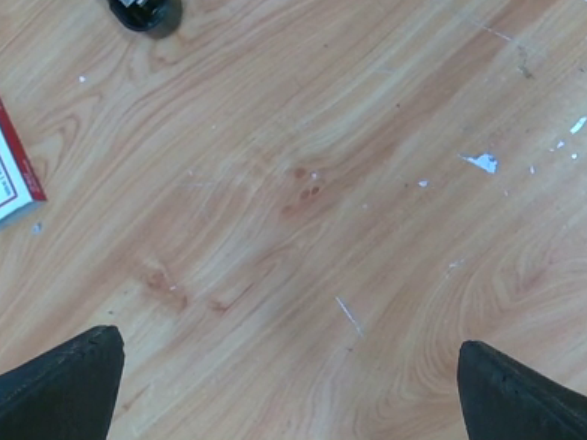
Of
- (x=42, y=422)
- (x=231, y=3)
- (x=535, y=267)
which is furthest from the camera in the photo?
(x=231, y=3)

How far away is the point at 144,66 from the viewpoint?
0.305 m

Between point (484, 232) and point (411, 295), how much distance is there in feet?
0.144

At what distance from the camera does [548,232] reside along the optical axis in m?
0.261

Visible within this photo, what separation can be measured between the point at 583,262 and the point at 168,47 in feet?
0.730

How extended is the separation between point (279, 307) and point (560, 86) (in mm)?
162

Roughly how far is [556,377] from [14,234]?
0.939 ft

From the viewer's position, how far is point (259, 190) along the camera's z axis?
290 millimetres

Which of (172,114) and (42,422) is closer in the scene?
(42,422)

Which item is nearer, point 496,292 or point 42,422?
point 42,422

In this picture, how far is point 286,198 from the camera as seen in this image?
28.7 centimetres

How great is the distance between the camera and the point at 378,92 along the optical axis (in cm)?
27.9

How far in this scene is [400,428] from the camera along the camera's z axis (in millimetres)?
272

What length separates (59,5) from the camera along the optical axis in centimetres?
31.6

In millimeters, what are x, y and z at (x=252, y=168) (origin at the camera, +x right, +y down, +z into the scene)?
(-20, -25, 291)

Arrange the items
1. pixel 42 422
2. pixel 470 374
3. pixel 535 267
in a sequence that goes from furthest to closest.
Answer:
pixel 535 267 > pixel 470 374 > pixel 42 422

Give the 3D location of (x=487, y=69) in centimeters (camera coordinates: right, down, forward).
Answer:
(8.7, -6.7, 26.8)

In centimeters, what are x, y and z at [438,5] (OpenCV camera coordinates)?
(6.5, -9.7, 27.4)

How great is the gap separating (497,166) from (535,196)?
0.069 feet

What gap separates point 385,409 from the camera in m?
0.274

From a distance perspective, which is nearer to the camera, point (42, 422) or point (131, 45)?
point (42, 422)

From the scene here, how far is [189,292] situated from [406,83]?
0.481ft

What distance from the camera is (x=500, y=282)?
0.264m
